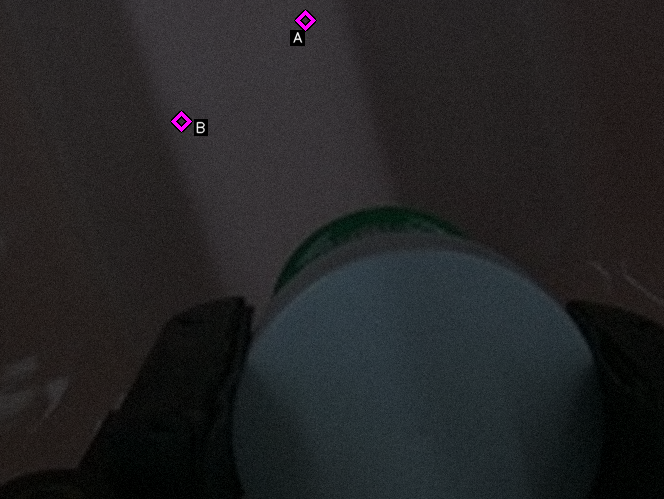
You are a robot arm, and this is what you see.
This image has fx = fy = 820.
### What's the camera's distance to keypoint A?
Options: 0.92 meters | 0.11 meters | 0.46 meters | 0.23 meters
0.23 meters

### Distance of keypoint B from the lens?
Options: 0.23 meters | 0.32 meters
0.23 meters

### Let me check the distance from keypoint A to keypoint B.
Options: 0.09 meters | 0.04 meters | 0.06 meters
0.04 meters

